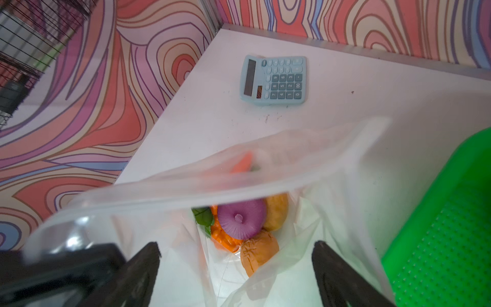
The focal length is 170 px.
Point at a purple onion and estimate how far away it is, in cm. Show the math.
Position in the image: (243, 215)
Endpoints: (220, 224), (265, 216)
Size in pixels = sqrt((265 - 220)^2 + (224 - 216)^2) = 46 px
True size: about 6.8 cm
Distance = focal length * true size / size in pixels = 170 * 6.8 / 46 = 25.1 cm
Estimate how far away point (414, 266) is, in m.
0.24
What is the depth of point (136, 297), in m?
0.08
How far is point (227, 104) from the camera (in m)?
0.45
